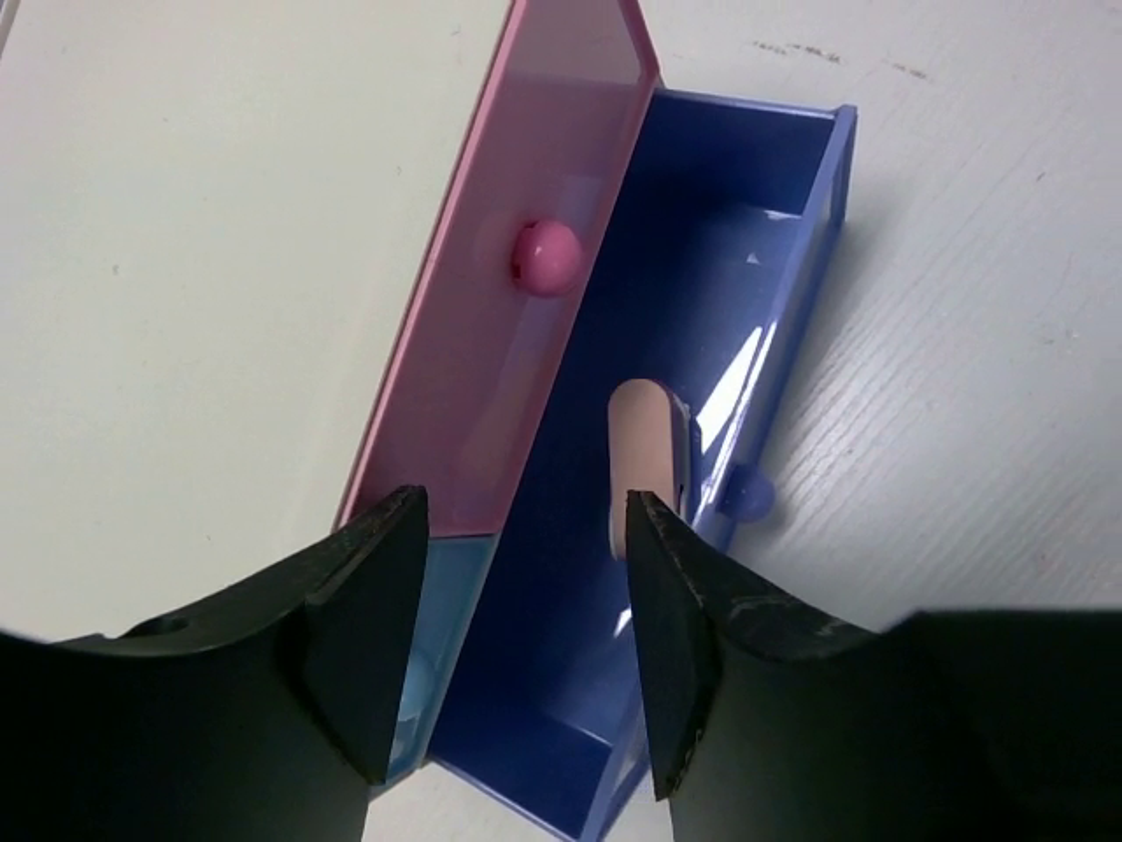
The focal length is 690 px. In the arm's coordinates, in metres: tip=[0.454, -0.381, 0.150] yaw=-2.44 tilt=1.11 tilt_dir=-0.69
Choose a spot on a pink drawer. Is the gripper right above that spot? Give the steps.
Pink drawer: pixel (574, 71)
Spot straight below the gripper: (651, 531)
Offset right in the picture ≈ 0.013 m (as if seen from straight overhead; perspective puts the point's pixel left of the landing spot)
Offset up in the picture ≈ 0.102 m
Picture right, in the arm's axes = (cos(yaw), sin(yaw)) = (cos(-2.44), sin(-2.44)) = (-0.764, -0.645)
Picture up, in the arm's axes = (-sin(yaw), cos(yaw)) = (0.645, -0.764)
Move = offset right * picture right + offset up * picture up = 0.013 * (-0.764, -0.645) + 0.102 * (0.645, -0.764) = (0.056, -0.086) m
Target = tip + move = (0.454, -0.381) + (0.056, -0.086) = (0.510, -0.467) m
Distance to move = sqrt(0.056^2 + (-0.086)^2) = 0.103 m
Lined up (within 0.02 m)? 0.103 >= 0.02, so no
